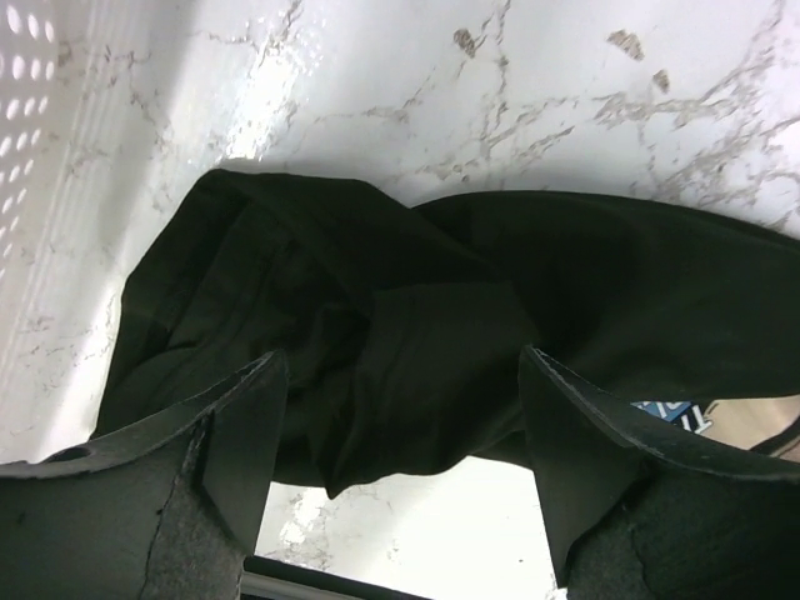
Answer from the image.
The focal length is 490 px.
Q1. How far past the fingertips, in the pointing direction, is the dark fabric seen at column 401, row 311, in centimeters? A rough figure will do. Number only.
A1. 3

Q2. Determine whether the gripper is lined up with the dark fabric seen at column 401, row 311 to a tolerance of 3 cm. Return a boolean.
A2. true

